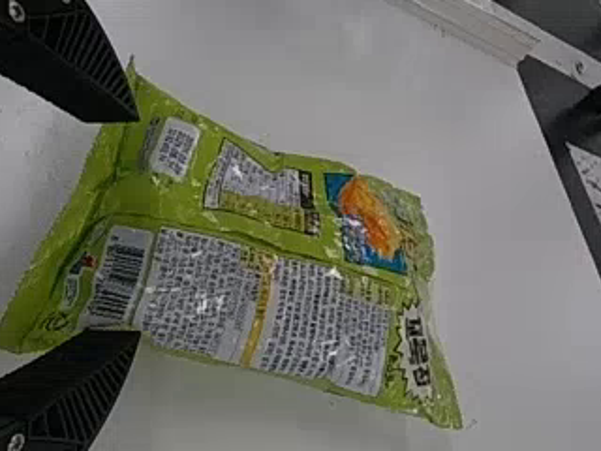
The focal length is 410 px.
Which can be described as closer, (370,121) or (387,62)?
(370,121)

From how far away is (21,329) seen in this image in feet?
0.57

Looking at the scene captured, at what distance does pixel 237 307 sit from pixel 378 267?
0.296ft

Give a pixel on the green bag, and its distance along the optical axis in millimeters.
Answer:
(256, 264), 202 millimeters

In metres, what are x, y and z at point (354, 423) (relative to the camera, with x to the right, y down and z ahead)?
(0.031, 0.117, 0.241)

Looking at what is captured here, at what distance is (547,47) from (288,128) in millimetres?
3634

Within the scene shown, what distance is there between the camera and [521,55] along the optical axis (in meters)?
0.61

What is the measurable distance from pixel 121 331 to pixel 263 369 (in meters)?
0.07

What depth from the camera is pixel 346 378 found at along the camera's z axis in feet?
0.68

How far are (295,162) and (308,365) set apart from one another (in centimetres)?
12.8

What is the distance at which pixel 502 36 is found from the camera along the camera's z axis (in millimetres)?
588

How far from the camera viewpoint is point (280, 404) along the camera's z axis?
0.746 ft

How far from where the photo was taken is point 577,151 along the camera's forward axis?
246.1 cm

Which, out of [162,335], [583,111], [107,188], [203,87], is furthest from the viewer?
[583,111]

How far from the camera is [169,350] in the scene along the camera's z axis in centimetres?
18.5

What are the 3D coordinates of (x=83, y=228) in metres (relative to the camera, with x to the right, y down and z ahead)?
(-0.108, 0.001, 0.198)

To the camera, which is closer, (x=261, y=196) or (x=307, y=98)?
(x=261, y=196)

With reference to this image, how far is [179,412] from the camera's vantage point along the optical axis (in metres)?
0.20
